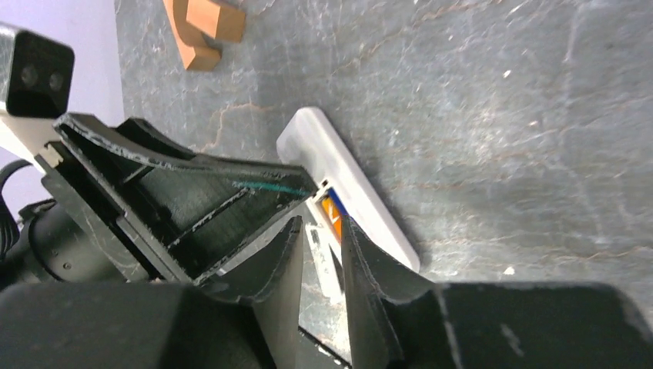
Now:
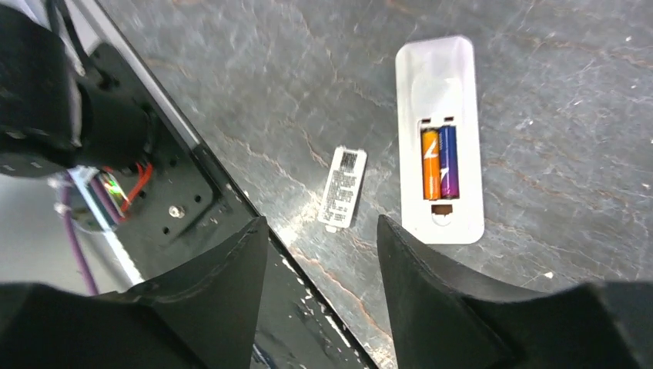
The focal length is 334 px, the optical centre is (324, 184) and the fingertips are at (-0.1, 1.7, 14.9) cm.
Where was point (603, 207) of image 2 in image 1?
[509, 172]
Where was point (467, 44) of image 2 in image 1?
[306, 110]
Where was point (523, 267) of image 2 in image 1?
[482, 275]
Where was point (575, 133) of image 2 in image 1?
[435, 116]
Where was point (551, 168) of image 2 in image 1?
[440, 162]
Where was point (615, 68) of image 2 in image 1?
[424, 33]
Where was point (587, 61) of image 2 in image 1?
[400, 46]
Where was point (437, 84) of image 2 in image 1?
[307, 158]
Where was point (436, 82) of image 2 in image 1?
[305, 158]
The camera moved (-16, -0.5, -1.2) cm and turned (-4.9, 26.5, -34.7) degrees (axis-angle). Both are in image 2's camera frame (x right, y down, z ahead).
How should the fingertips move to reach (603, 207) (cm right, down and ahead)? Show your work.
Same point in image 1: (509, 172)
Lens distortion: small
With the camera's turn undone = (509, 172) rotated by (4.9, -26.5, 34.7) degrees = (332, 199)
Disparity in x = 332 − 603 = -271 px
Pixels from centre = 332 − 324 = 8 px
Depth = (focal length × move right − pixels from centre × move ahead) / disparity = (334 × (-16) − 8 × (-1.2)) / (-271) = (-5344 − (-9.6)) / (-271) = -5334.4 / (-271) = 19.7 cm
Right of the camera ≈ 16.7 cm
Down from the camera ≈ 1.4 cm
Offset = (right, down, depth) − fingertips = (16.7, 1.4, 19.7) − (-0.1, 1.7, 14.9) = (16.8, -0.3, 4.8) cm
Between the fingers? no
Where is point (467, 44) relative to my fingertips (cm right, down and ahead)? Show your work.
Same point in image 1: (306, 110)
Lens distortion: small
With the camera's turn undone = (306, 110) rotated by (4.9, -26.5, 34.7) degrees = (208, 25)
Disparity in x = 208 − 467 = -259 px
Pixels from centre = 208 − 324 = -116 px
Depth = (focal length × move right − pixels from centre × move ahead) / disparity = (334 × (-16) − (-116) × (-1.2)) / (-259) = (-5344 − 139.2) / (-259) = -5483.2 / (-259) = 21.2 cm
Right of the camera ≈ 9.2 cm
Down from the camera ≈ -9.0 cm
Offset = (right, down, depth) − fingertips = (9.2, -9.0, 21.2) − (-0.1, 1.7, 14.9) = (9.3, -10.7, 6.3) cm
Between the fingers? no
